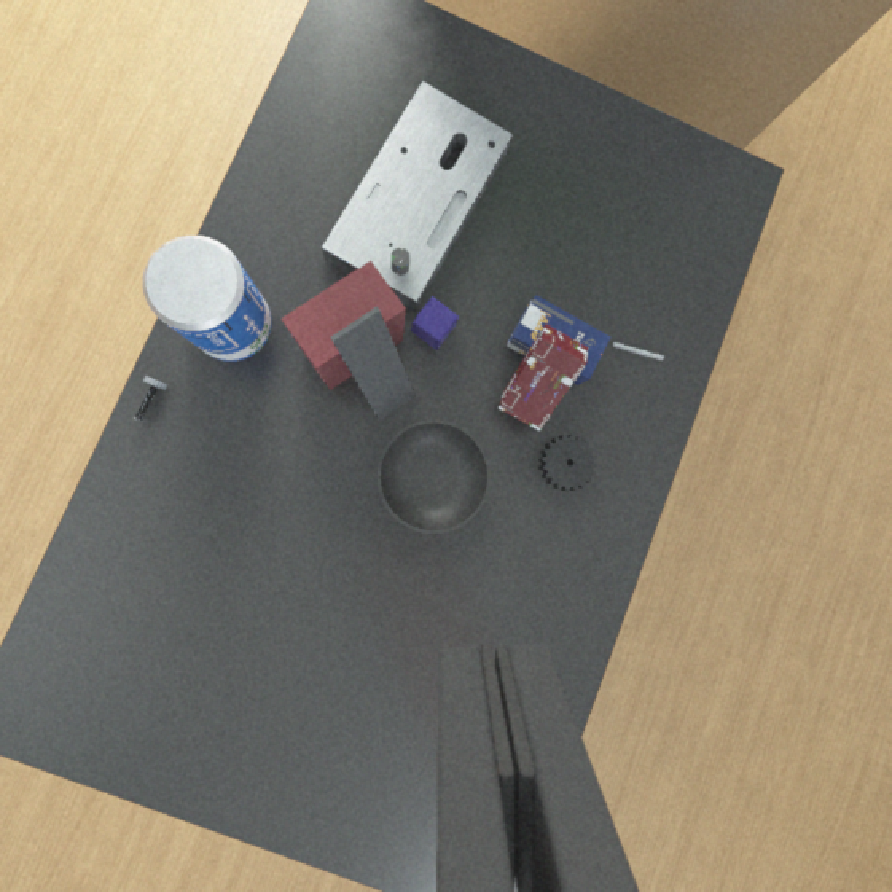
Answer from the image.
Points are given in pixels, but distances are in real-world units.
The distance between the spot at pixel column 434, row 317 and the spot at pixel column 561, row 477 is 0.192 meters.
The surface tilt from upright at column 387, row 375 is 25°.
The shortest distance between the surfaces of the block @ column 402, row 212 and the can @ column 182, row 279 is 0.070 meters.
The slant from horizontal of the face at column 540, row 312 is 0°.
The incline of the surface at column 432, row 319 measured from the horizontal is 0°.
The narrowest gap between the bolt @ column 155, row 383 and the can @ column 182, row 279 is 0.044 meters.
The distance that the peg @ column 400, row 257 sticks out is 0.021 meters.
